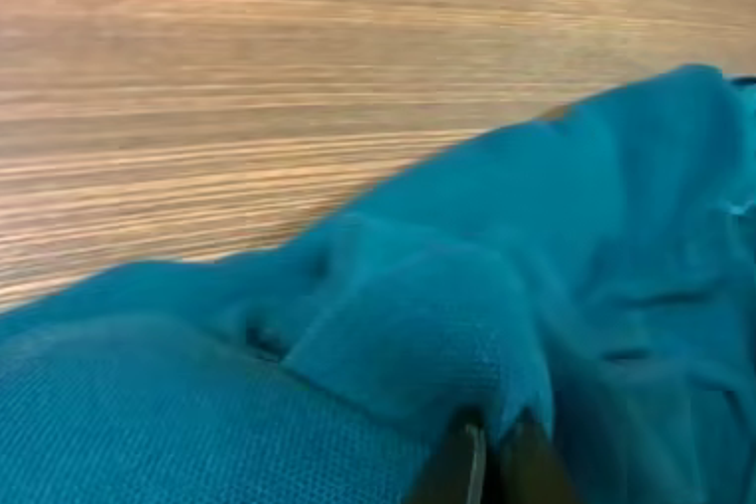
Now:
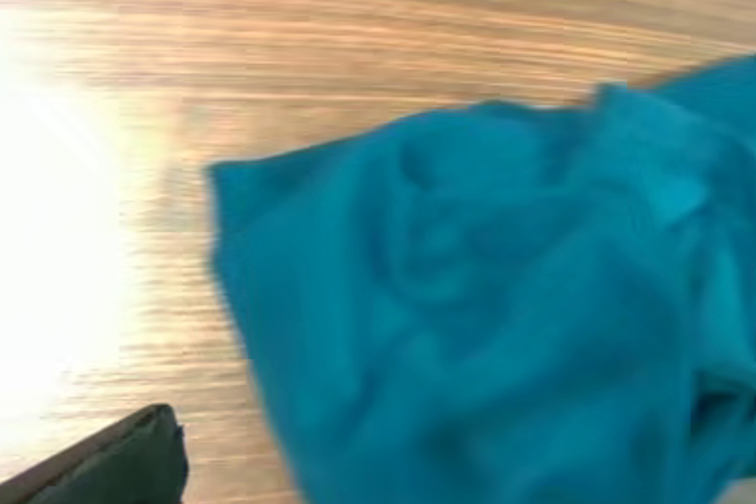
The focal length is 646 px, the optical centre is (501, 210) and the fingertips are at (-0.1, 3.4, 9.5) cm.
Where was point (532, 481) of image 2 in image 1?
out of view
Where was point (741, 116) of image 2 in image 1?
[469, 209]
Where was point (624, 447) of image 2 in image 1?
out of view
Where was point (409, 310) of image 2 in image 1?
out of view
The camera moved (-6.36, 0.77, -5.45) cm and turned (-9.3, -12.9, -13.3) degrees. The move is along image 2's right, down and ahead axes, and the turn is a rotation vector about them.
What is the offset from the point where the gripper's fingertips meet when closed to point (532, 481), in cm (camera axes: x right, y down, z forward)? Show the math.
Match in image 1: out of view, so can't triangulate
Estimated depth: about 22.6 cm
Right of the camera = (x - centre x) * depth / focal length = (532 - 501) * 22.6 / 646 = 1.1 cm
Down from the camera = (y - centre y) * depth / focal length = (481 - 210) * 22.6 / 646 = 9.5 cm
Offset = (right, down, depth) - fingertips = (1.1, 9.5, 22.6) - (-0.1, 3.4, 9.5) = (1.2, 6.1, 13.1) cm
Between the fingers? no
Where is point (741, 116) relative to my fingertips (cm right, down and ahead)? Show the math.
Match in image 1: (469, 209)
Lens distortion: small
Without the rotation = (469, 209) rotated by (9.3, 12.9, 13.3) degrees = (629, 113)
Disparity in x = 629 - 741 = -112 px
Pixels from centre = 629 - 501 = 128 px
Depth = (focal length * move right - pixels from centre * move ahead) / disparity = (646 * (-6.36) - 128 * (-5.45)) / (-112) = (-4108.56 - (-697.6)) / (-112) = -3410.96 / (-112) = 30.5 cm
Right of the camera = (x - centre x) * depth / focal length = (741 - 501) * 30.5 / 646 = 11.3 cm
Down from the camera = (y - centre y) * depth / focal length = (116 - 210) * 30.5 / 646 = -4.4 cm
Offset = (right, down, depth) - fingertips = (11.3, -4.4, 30.5) - (-0.1, 3.4, 9.5) = (11.4, -7.8, 21.0) cm
Between the fingers? no
